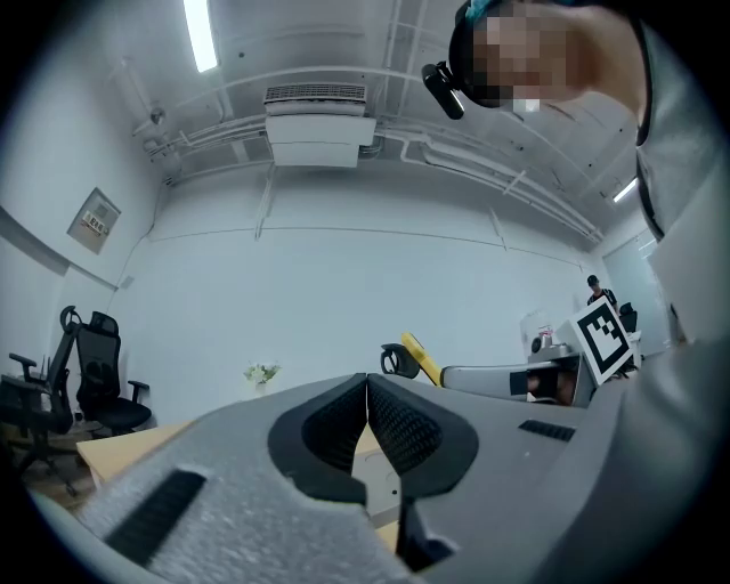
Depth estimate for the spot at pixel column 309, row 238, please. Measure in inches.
55.7in.
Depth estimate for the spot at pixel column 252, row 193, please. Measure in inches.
61.1in.
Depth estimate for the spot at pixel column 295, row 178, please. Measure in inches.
67.3in.
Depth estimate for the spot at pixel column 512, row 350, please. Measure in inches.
48.5in.
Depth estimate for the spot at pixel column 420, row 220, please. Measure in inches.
64.2in.
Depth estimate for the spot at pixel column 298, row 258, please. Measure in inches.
52.7in.
